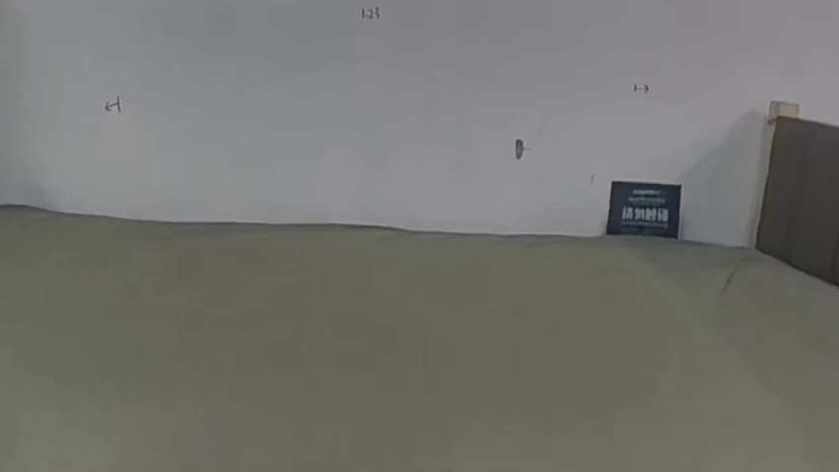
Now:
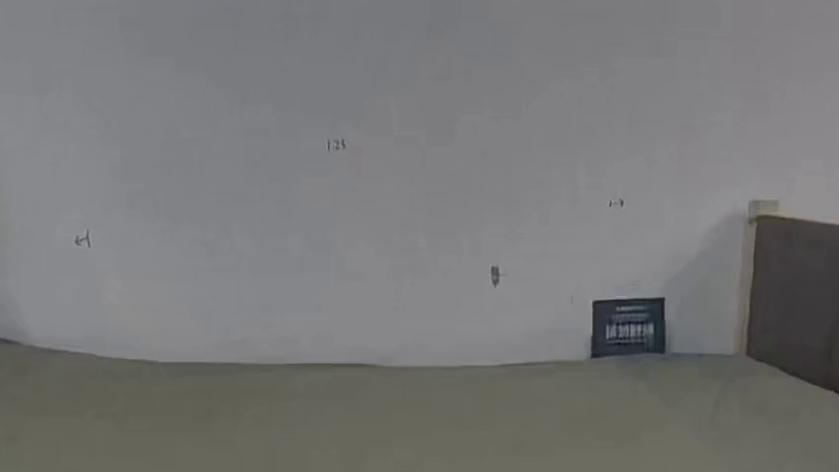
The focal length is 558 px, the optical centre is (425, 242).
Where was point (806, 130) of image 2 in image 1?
[830, 43]
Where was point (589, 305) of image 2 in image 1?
[608, 185]
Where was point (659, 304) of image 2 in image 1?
[675, 191]
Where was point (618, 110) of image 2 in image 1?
[648, 0]
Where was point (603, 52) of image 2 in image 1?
out of view
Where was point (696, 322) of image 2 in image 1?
[709, 211]
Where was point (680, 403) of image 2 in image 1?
[689, 282]
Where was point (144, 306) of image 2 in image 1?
[172, 170]
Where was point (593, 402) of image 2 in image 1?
[607, 273]
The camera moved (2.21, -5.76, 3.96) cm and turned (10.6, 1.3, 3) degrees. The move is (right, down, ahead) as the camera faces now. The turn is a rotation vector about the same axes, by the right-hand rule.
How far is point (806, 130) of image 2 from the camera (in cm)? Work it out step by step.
Match in image 1: (830, 43)
Lens distortion: too large to triangulate
Estimated depth ≈ 114.5 cm
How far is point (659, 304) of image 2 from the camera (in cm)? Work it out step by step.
Match in image 1: (675, 191)
Lens distortion: too large to triangulate
Estimated depth ≈ 119.1 cm
